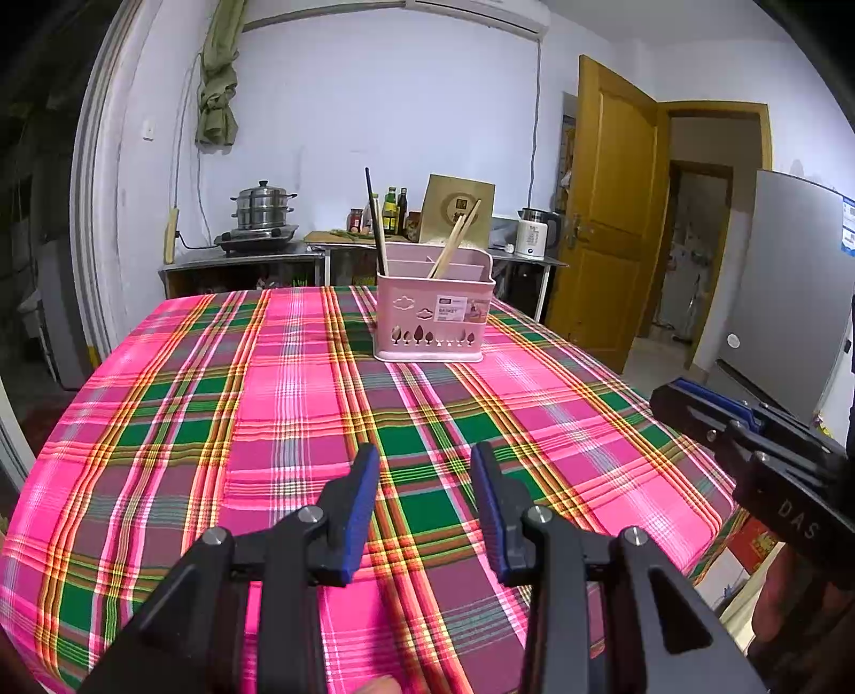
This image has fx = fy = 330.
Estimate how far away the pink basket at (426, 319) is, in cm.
41.1
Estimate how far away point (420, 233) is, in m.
1.283
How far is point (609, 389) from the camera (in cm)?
39.9
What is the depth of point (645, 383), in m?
1.996
